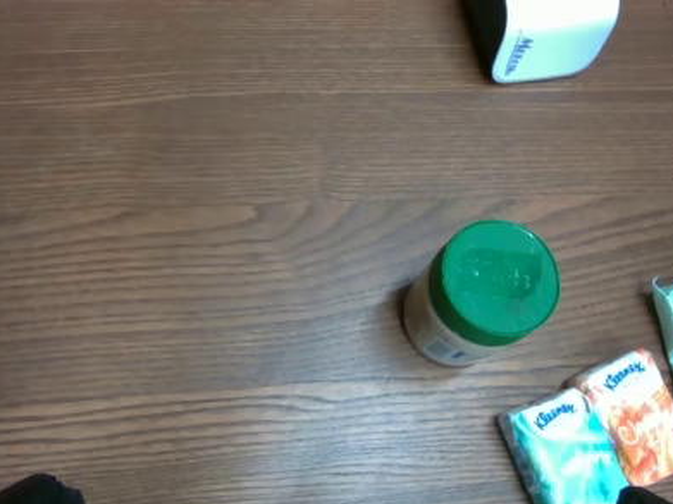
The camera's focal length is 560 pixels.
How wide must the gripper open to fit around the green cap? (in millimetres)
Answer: 69 mm
